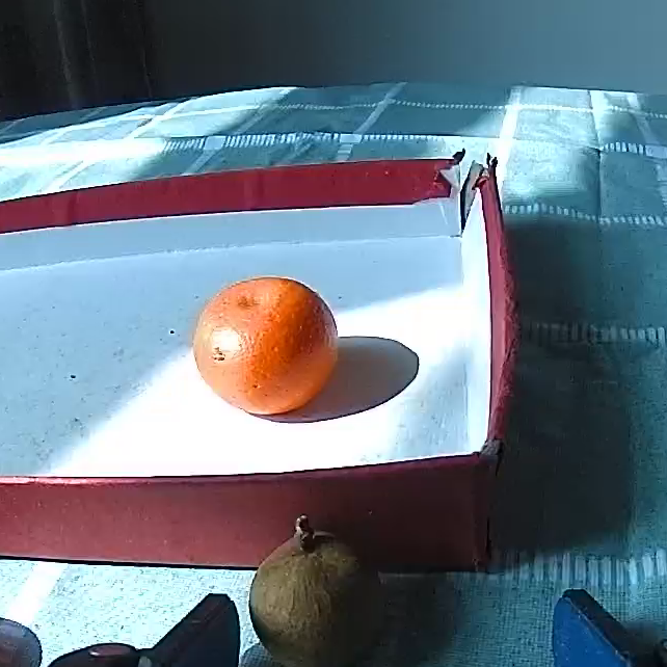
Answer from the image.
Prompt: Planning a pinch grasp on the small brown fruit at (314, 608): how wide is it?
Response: roughly 2.8 centimeters

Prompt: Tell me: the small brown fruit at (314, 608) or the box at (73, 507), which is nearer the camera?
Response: the small brown fruit

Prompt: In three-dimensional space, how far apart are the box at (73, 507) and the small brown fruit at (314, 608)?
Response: roughly 6.8 centimeters

